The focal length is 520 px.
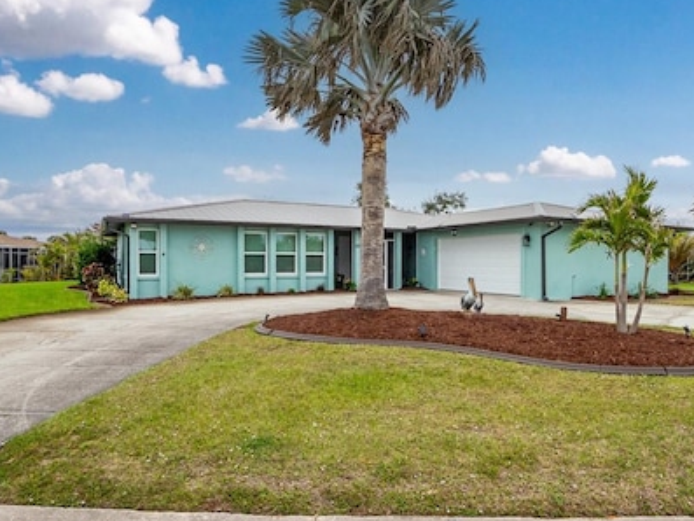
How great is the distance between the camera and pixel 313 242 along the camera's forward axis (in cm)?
1972

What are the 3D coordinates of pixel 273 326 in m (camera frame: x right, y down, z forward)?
(-1.23, 1.14, 9.02)

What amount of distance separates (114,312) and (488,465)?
1218 centimetres

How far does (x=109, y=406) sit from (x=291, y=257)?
1416cm

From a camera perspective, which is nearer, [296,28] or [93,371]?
[93,371]

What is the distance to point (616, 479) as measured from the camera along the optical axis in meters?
3.39

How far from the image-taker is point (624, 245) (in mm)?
7458

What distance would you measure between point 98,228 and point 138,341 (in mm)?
18110

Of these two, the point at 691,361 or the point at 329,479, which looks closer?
the point at 329,479

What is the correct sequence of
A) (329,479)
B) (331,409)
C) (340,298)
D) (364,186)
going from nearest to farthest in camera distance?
1. (329,479)
2. (331,409)
3. (364,186)
4. (340,298)

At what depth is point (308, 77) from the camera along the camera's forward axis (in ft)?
31.3

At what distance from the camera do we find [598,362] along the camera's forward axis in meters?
6.19

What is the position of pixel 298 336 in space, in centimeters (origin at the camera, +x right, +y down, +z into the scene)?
(-73, 119, 807)

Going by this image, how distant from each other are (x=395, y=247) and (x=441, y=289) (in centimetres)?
260

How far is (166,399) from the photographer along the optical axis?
17.6 ft

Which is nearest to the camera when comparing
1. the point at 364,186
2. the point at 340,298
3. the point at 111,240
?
the point at 364,186

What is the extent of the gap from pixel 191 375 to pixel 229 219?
39.1 ft

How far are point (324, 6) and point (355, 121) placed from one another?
2137 mm

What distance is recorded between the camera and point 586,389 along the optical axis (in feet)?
17.4

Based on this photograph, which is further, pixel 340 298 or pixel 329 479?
pixel 340 298

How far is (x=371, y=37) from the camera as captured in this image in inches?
361

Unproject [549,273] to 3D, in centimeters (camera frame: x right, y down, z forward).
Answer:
(675, 44, 1658)

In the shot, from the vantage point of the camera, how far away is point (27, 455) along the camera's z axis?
4202 millimetres
